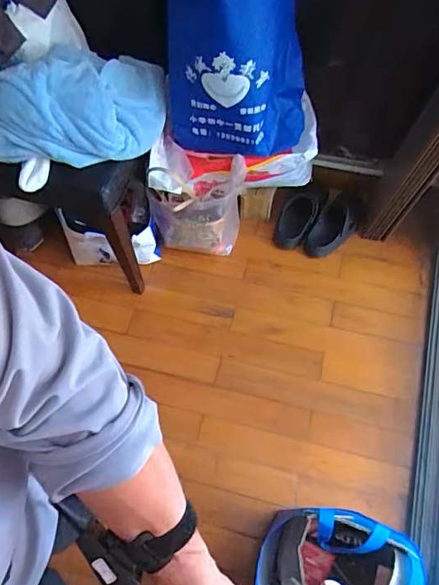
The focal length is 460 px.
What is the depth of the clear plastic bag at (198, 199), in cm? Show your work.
Opposite edges: (168, 134), (168, 248)
Physical size ~ 33.2 cm
Size in the image = 248 - 134 = 114 px
Distance = focal length * physical size / size in the image = 460 * 33.2 / 114 = 134.0 cm
